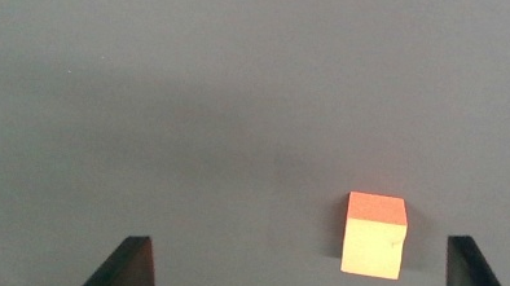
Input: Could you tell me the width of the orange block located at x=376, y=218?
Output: approximately 6.0 centimetres
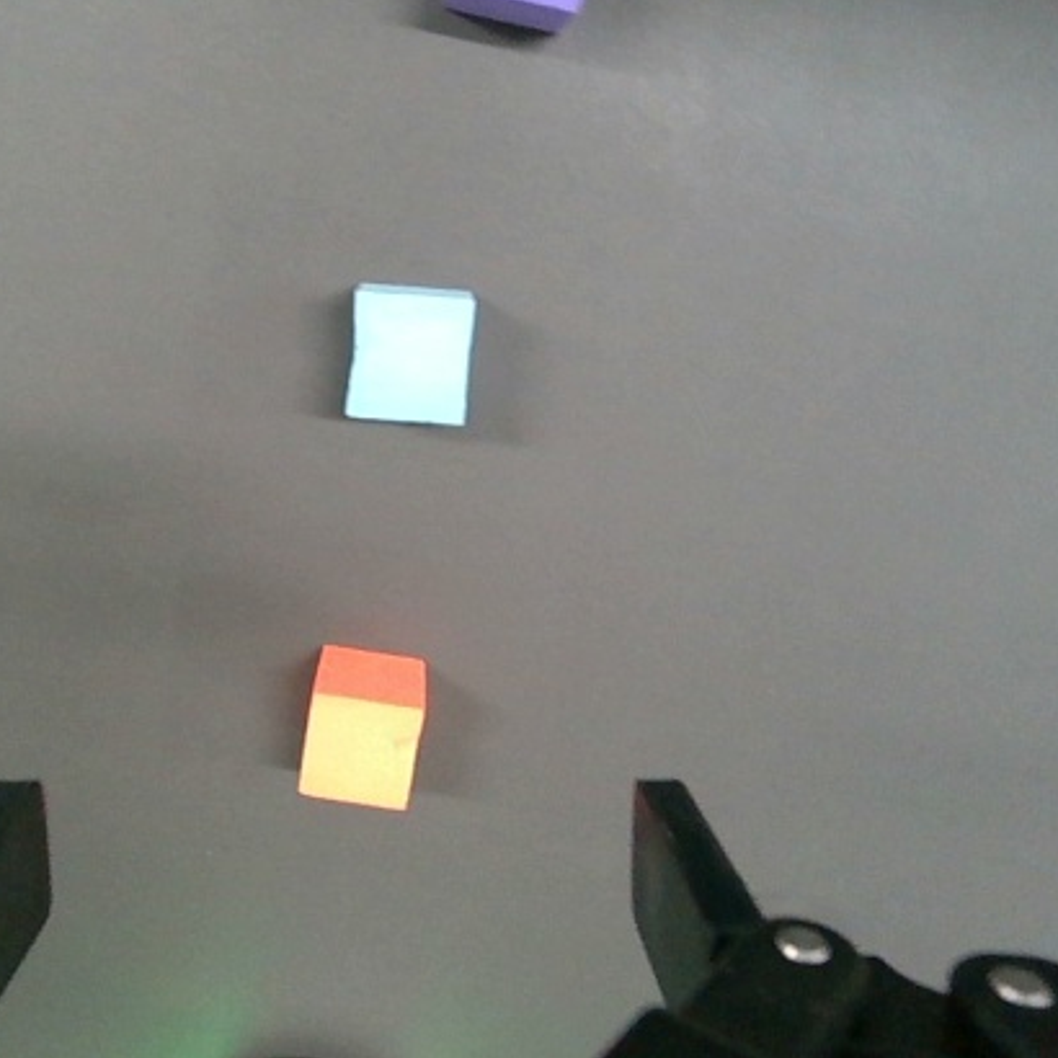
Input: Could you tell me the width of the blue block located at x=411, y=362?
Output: approximately 5.5 centimetres
